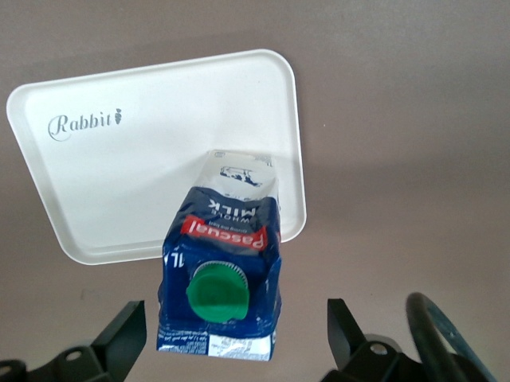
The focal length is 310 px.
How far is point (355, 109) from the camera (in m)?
0.336
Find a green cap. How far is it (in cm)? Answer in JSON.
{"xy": [218, 294], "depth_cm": 16.6}
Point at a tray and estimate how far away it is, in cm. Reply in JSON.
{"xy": [115, 143], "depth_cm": 34.5}
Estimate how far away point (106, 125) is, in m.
0.338
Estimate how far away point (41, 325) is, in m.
0.439
